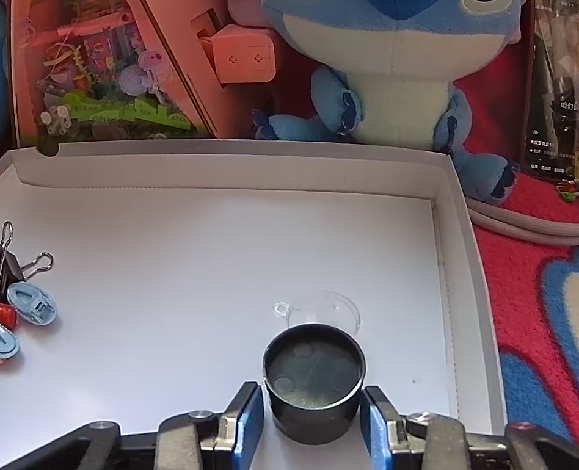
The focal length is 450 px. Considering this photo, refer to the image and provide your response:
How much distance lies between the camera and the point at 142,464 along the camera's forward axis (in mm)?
82

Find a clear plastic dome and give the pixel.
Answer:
[321,312]

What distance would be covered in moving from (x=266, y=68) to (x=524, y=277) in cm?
19.0

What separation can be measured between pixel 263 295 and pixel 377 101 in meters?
0.124

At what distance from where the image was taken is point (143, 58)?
0.809 feet

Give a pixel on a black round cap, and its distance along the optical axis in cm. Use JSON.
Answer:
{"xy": [313, 379], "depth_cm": 12.8}

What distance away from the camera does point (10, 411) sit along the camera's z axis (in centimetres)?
16.2

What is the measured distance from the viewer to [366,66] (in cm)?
23.0

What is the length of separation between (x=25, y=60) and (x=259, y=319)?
24.0 cm

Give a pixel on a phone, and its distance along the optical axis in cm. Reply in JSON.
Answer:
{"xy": [571, 74], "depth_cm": 26.6}

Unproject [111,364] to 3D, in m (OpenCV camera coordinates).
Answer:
(-0.078, 0.055, 0.182)

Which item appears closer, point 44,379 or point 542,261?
point 44,379

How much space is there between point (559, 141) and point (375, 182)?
0.151m

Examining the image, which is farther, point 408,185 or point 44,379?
point 408,185

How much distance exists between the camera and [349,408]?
0.414 feet

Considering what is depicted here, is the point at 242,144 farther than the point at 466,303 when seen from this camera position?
Yes

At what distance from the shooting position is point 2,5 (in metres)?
0.260

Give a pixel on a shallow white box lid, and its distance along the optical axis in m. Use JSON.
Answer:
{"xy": [223, 157], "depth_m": 0.263}

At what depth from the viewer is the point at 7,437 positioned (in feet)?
0.499

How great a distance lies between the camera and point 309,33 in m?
0.228

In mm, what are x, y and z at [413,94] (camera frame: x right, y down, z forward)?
(67, -79, 238)
